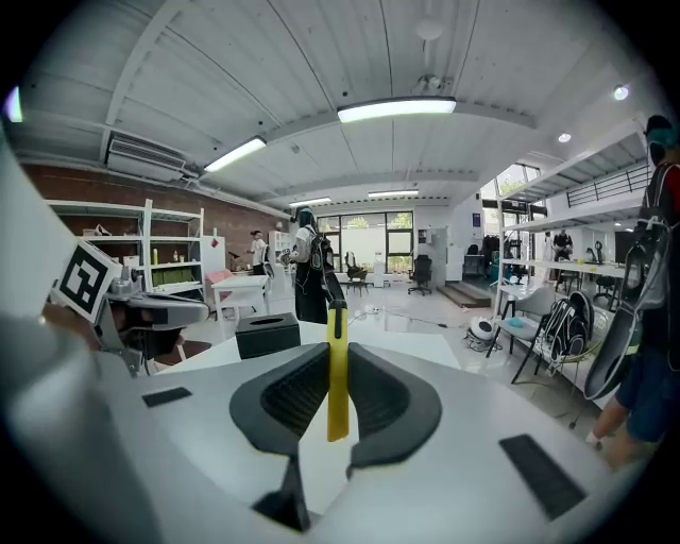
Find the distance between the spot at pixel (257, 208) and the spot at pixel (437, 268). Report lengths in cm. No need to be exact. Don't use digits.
five hundred sixty-eight centimetres
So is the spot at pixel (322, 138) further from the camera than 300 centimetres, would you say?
no
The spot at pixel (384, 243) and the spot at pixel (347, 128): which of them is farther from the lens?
the spot at pixel (384, 243)
